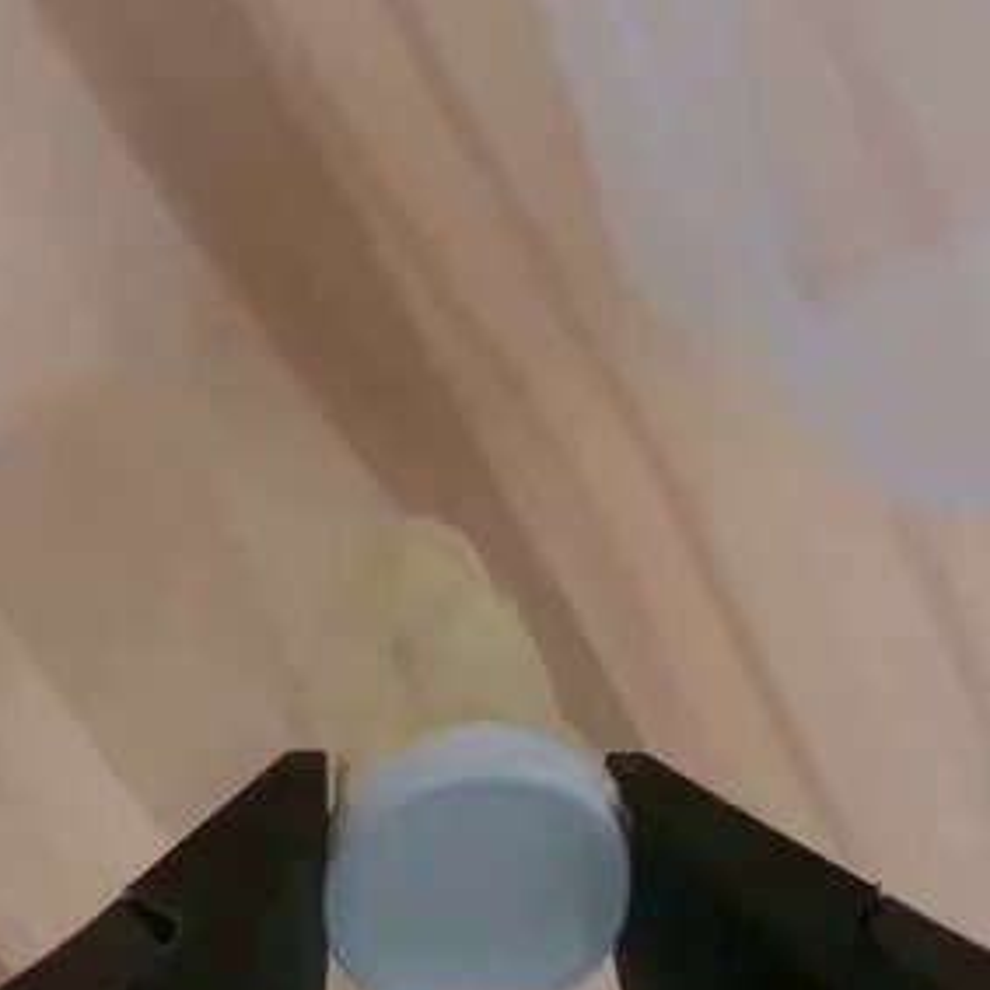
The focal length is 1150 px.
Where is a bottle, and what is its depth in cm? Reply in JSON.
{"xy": [470, 872], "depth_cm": 9.5}
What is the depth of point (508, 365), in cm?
21.3
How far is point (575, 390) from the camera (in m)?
0.21
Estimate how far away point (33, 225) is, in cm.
19.6
